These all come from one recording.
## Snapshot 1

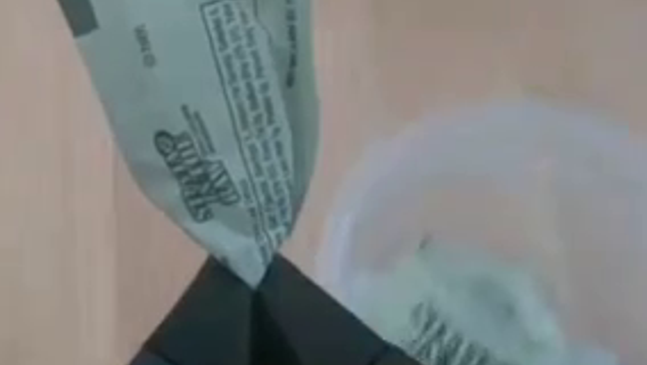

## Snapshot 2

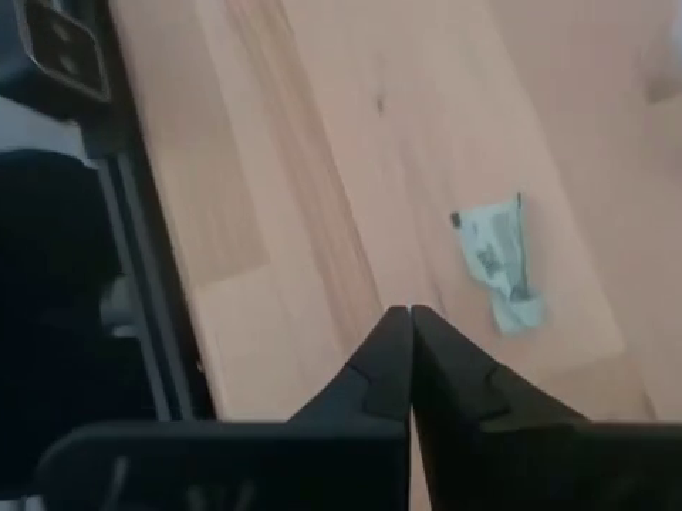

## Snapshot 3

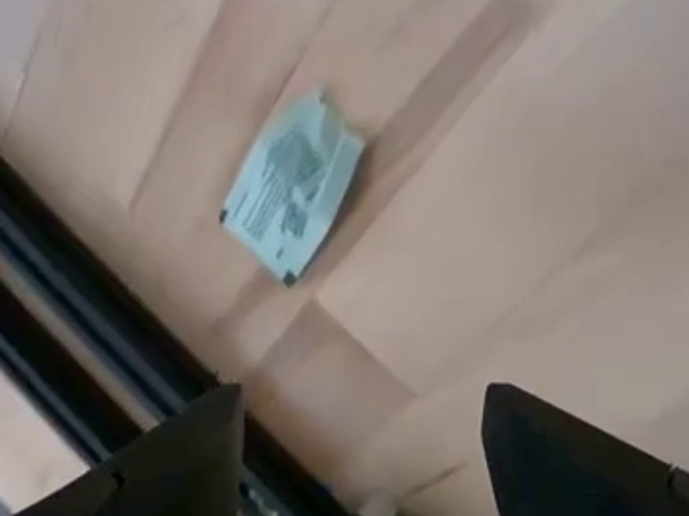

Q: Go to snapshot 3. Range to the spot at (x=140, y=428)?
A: 24.5 cm
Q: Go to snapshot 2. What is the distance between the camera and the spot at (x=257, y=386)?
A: 22.1 cm
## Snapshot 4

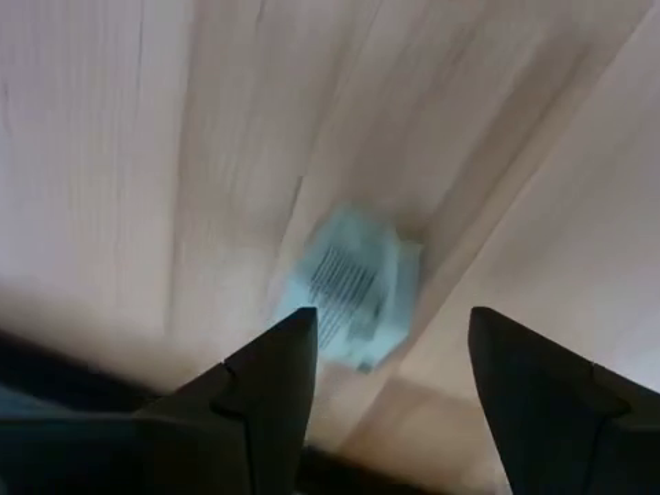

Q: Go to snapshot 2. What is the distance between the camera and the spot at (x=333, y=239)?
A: 21.9 cm
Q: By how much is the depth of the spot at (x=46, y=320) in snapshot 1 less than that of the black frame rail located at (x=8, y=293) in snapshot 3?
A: 5.9 cm
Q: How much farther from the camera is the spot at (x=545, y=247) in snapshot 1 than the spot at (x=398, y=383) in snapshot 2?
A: 18.1 cm
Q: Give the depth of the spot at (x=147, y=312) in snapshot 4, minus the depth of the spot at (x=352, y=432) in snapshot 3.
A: -7.0 cm
